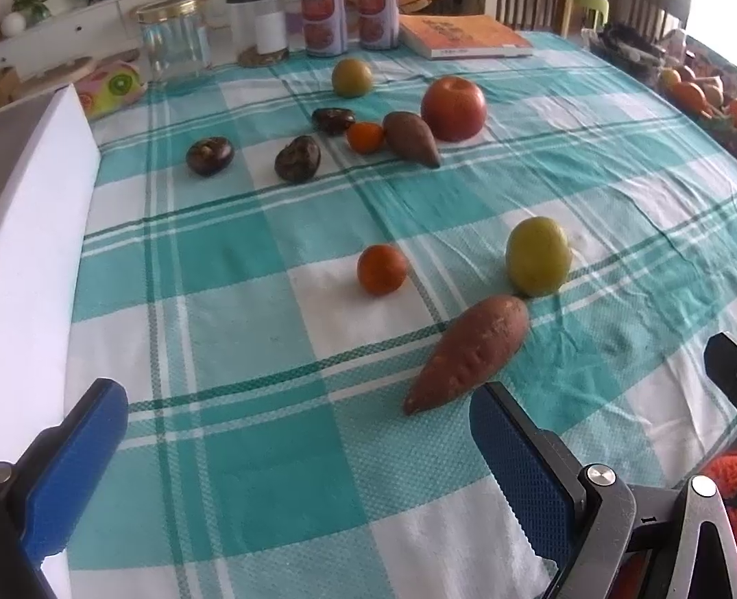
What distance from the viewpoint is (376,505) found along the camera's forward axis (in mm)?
196

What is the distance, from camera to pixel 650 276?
0.298 meters

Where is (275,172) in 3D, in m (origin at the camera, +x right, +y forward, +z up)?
(-0.082, 0.361, 0.114)

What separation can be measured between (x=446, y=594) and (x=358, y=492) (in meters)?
0.072

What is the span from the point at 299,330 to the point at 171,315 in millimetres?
88

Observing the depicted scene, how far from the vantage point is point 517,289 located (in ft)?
0.936

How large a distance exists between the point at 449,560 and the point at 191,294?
0.231m

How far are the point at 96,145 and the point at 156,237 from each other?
0.219 meters

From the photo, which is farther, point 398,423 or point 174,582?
point 398,423

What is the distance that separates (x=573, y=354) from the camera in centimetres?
25.4

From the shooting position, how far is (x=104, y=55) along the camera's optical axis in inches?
77.27

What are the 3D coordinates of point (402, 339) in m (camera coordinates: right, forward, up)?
(0.021, 0.258, -0.024)

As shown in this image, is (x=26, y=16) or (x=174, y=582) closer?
(x=174, y=582)

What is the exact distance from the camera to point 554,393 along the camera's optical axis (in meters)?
0.237

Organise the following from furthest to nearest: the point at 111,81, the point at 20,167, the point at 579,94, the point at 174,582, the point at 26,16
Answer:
the point at 26,16, the point at 579,94, the point at 111,81, the point at 20,167, the point at 174,582

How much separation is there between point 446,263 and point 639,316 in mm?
158

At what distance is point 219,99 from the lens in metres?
0.457

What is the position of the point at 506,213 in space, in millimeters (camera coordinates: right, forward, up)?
(117, 336, 69)

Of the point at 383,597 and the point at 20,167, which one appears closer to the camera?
the point at 383,597

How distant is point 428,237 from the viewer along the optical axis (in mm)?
313

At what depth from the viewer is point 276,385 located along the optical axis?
0.236 metres

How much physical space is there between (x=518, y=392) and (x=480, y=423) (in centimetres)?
13.8

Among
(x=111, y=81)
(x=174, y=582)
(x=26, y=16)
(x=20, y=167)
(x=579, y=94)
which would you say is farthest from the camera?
(x=26, y=16)
